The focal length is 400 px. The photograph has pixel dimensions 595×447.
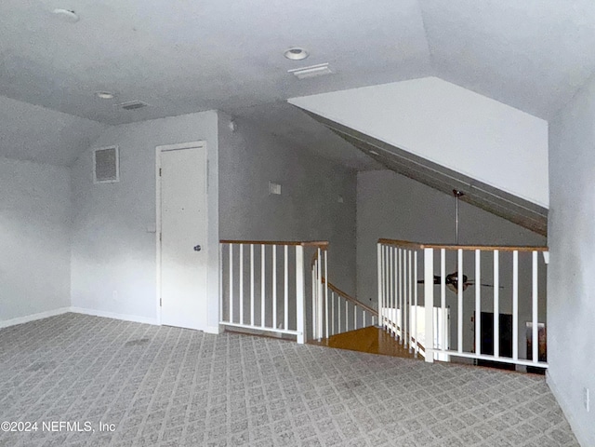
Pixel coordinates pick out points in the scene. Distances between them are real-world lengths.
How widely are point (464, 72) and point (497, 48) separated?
730 millimetres

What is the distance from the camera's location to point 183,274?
4617mm

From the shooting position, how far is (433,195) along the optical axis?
840 cm

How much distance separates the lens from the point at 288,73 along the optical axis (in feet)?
10.9

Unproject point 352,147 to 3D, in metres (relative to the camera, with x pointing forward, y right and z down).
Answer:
(6.21, 0.86, -1.18)

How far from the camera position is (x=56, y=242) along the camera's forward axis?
5305 millimetres

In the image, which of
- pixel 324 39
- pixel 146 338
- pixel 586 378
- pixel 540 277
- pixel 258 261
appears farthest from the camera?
pixel 540 277

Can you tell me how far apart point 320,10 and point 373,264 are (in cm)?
699

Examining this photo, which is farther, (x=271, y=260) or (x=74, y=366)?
(x=271, y=260)

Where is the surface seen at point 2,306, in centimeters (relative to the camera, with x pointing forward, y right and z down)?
(465, -346, 97)

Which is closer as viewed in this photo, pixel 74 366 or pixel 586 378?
pixel 586 378

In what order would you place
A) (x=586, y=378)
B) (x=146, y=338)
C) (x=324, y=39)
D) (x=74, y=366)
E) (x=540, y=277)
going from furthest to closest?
(x=540, y=277)
(x=146, y=338)
(x=74, y=366)
(x=324, y=39)
(x=586, y=378)

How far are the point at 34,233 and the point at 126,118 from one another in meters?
1.91

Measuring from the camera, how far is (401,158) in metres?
4.82

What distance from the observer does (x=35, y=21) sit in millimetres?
2428

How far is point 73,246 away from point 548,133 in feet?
18.5

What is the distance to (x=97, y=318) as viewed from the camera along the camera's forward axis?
5.12 m

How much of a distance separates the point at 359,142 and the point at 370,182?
3.89 metres

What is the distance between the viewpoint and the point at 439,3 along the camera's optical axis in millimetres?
2086

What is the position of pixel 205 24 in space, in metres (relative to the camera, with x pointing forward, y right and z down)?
(2.47, -0.57, -1.24)

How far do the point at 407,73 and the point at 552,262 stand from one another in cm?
186

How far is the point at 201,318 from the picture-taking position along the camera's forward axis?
4.48 m
